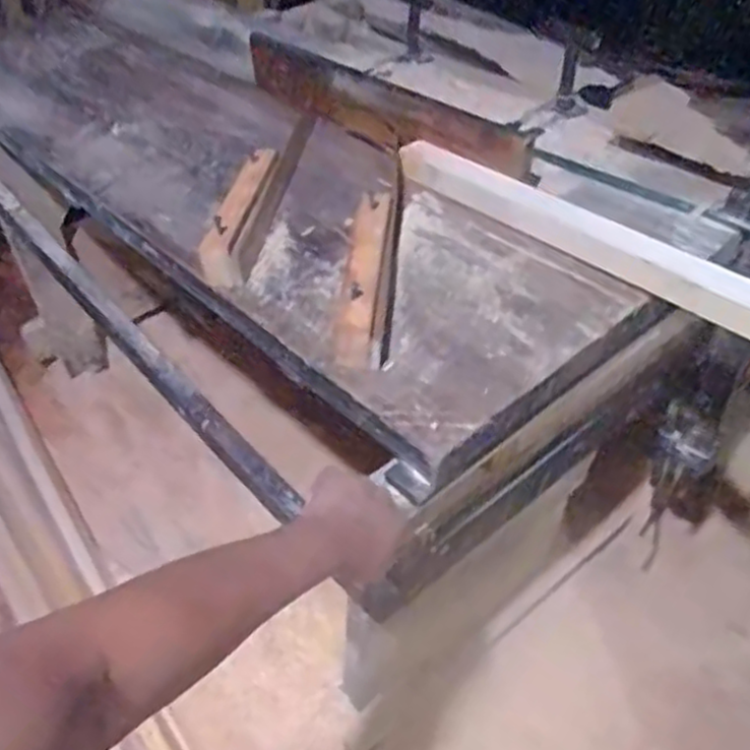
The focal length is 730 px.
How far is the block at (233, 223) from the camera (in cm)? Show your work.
Opposite edges: (259, 148), (217, 287)
Real span ≈ 18.4 cm
Span in pixels = √((259 - 217)² + (287 - 148)²) = 145 px
Distance = focal length × real span / span in pixels = 730 × 18.4 / 145 = 92.6 cm
